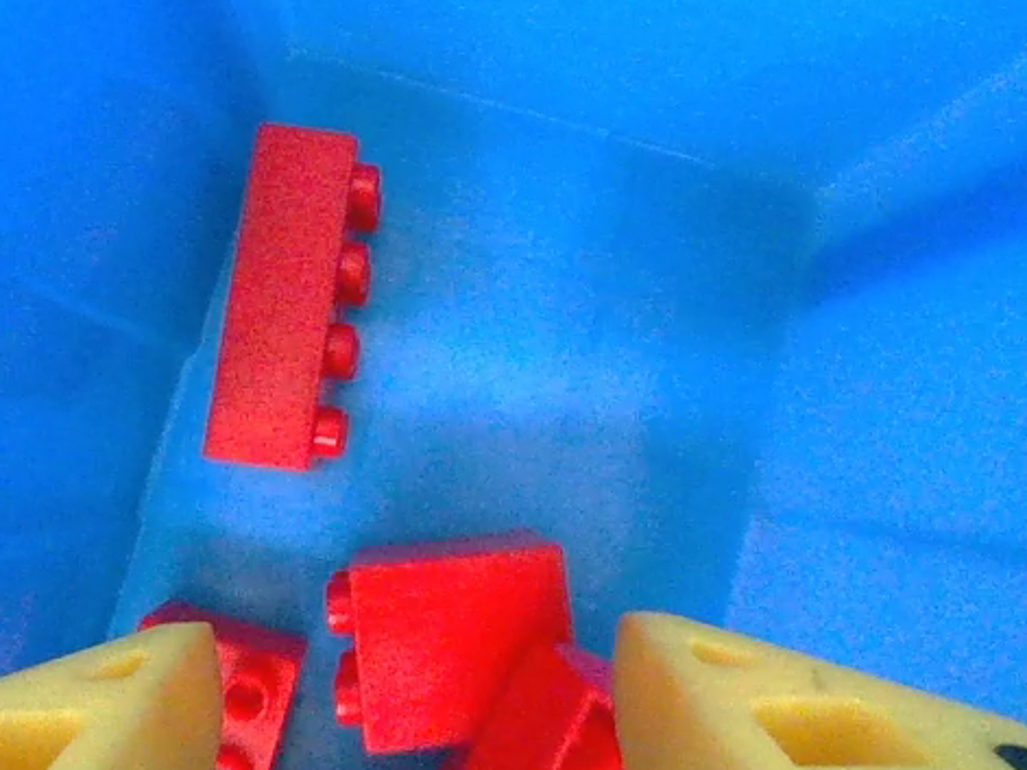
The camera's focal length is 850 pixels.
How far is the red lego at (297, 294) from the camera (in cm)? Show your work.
Physical size ≈ 6.3 cm
Endpoints: (272, 465), (322, 130)
Size in the image = √((322 - 272)² + (465 - 130)²) = 339 px
Distance from the camera = focal length × physical size / size in the image = 850 × 6.3 / 339 = 15.8 cm
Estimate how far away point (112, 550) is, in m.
0.167
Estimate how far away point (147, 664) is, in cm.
7.8
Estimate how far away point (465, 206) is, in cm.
19.0
